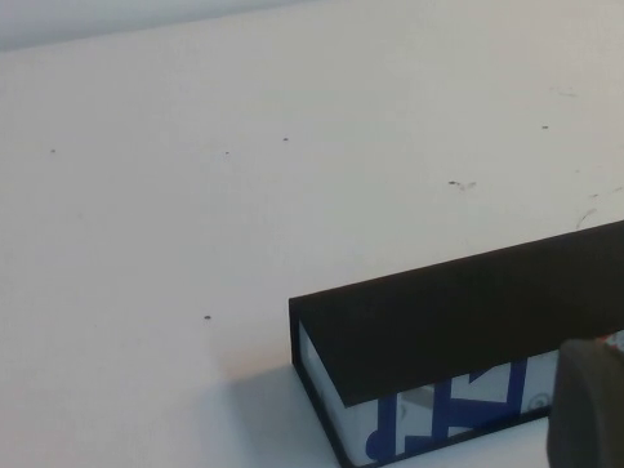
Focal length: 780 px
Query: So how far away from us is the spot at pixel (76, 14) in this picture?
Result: Roughly 673 millimeters.
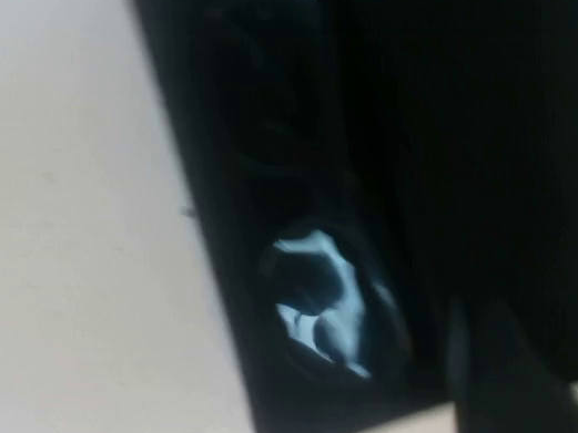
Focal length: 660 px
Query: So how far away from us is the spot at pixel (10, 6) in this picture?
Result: Roughly 209 millimeters.
